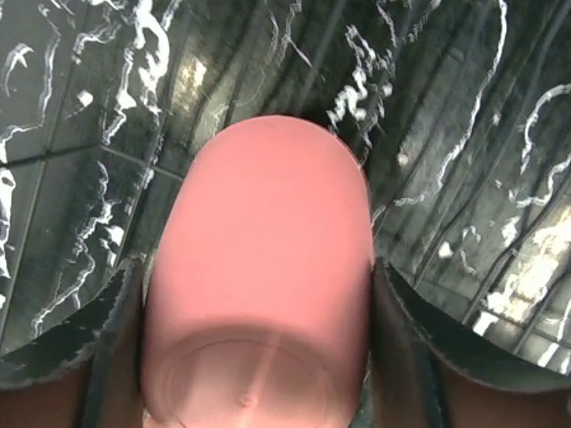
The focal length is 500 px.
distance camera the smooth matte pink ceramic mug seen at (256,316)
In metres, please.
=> 0.103 metres
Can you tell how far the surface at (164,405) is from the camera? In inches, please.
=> 2.5 inches
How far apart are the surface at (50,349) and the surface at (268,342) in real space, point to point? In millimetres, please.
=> 42 millimetres
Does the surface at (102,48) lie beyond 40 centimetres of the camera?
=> no
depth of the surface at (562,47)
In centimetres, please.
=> 20.9 centimetres
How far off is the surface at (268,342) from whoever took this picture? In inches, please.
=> 4.0 inches
